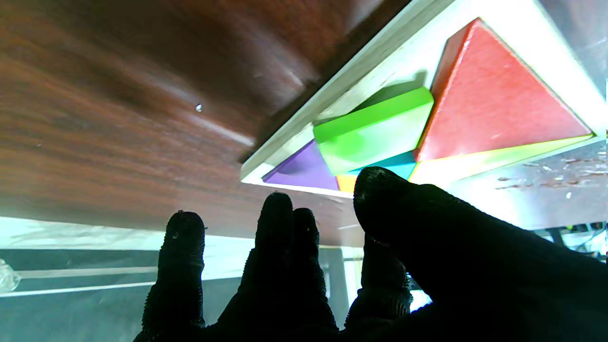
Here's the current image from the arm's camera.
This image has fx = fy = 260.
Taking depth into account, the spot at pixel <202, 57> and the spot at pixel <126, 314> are 16.3 inches apart.
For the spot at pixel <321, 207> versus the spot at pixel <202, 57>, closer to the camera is the spot at pixel <202, 57>.
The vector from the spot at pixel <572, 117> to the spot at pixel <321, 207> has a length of 9.1 inches.
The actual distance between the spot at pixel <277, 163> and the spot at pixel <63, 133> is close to 4.4 inches.
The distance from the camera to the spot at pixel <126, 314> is 14.2 inches.
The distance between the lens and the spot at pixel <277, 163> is 6.0 inches.
